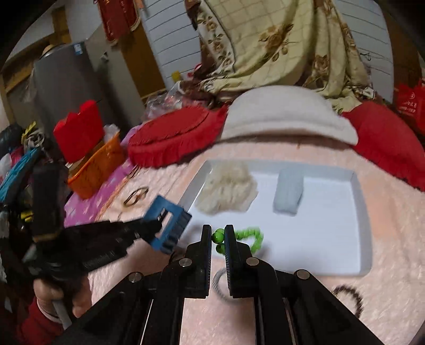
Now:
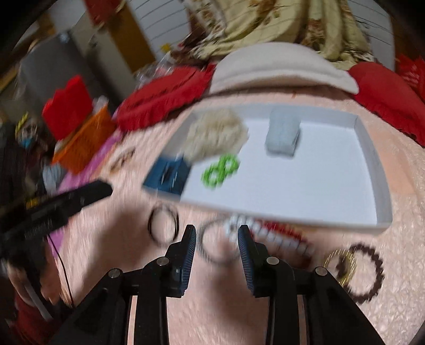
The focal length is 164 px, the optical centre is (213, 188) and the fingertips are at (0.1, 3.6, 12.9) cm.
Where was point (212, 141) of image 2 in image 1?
[227, 197]
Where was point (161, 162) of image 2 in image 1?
[179, 209]
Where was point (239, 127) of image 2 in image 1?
[250, 183]
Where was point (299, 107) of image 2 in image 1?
[304, 165]
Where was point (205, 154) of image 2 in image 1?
[219, 207]
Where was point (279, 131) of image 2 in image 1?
[286, 191]
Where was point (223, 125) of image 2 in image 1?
[236, 181]
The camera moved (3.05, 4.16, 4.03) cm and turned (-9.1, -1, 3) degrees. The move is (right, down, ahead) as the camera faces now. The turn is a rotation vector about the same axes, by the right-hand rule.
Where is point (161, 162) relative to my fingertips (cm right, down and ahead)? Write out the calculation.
Match in image 1: (179, 209)
Lens distortion: too large to triangulate
Estimated depth ~ 25.3 cm
Right of the camera ~ -8.4 cm
Down from the camera ~ -4.2 cm
From the fingertips = (right, down, depth) - fingertips = (-8.4, -4.2, 25.3) - (0.1, 3.6, 12.9) = (-8.5, -7.8, 12.4) cm
If I closed now, would that point be between the fingertips? no
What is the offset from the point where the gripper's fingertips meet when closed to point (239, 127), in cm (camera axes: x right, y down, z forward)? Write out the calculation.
Match in image 1: (250, 183)
Lens distortion: too large to triangulate
Estimated depth ~ 26.2 cm
Right of the camera ~ 4.4 cm
Down from the camera ~ -10.4 cm
From the fingertips = (right, down, depth) - fingertips = (4.4, -10.4, 26.2) - (0.1, 3.6, 12.9) = (4.3, -14.0, 13.3) cm
If I closed now, would that point be between the fingertips? no
